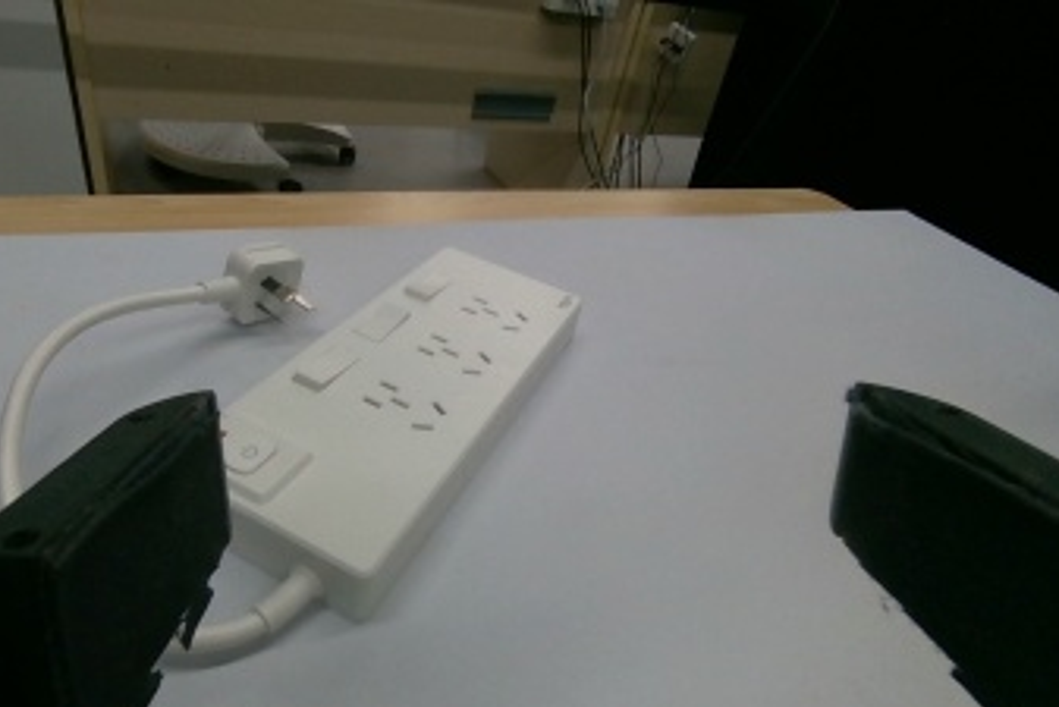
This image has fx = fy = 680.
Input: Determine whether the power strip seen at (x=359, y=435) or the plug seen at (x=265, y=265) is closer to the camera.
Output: The nearer one is the power strip.
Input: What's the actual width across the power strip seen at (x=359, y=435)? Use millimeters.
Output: The power strip seen at (x=359, y=435): about 88 millimeters.
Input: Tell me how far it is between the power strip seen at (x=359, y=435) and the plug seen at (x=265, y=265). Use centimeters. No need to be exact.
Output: Roughly 11 centimeters.
